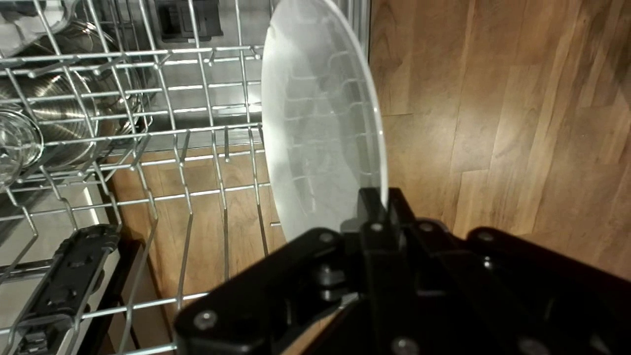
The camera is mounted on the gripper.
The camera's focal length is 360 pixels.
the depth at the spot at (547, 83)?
1135 millimetres.
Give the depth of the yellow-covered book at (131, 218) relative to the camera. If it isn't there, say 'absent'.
absent
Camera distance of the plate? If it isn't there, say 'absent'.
224 millimetres.
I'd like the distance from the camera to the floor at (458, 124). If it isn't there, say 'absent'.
1140 millimetres.
